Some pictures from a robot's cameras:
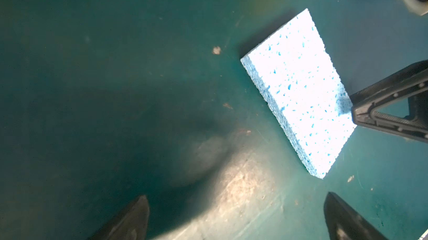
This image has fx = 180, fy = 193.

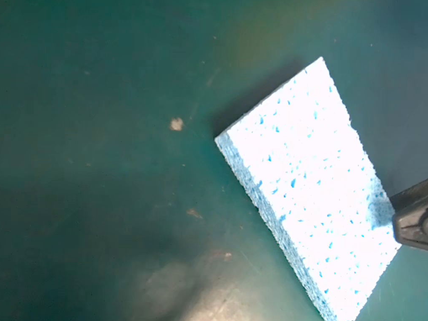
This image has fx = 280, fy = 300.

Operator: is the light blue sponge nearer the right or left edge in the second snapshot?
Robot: right
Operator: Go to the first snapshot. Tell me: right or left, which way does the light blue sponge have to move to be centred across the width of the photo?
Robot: left
